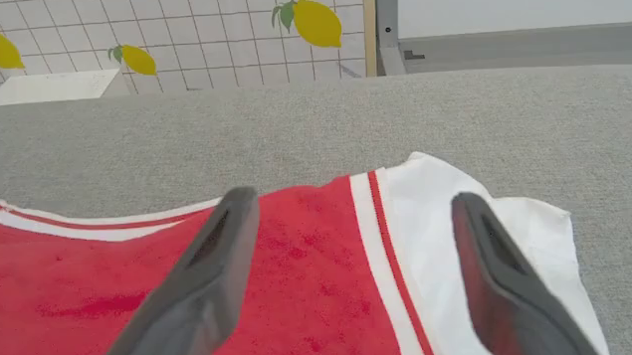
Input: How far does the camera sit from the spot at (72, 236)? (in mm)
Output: Its depth is about 259 mm.
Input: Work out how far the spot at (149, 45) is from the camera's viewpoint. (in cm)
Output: Around 87.7 cm.
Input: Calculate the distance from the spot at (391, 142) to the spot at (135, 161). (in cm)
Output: 16.1 cm
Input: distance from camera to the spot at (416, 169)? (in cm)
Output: The spot at (416, 169) sits about 26.6 cm away.
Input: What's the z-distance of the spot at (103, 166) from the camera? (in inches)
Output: About 12.3 in from the camera.
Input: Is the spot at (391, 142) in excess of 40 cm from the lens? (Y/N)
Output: N
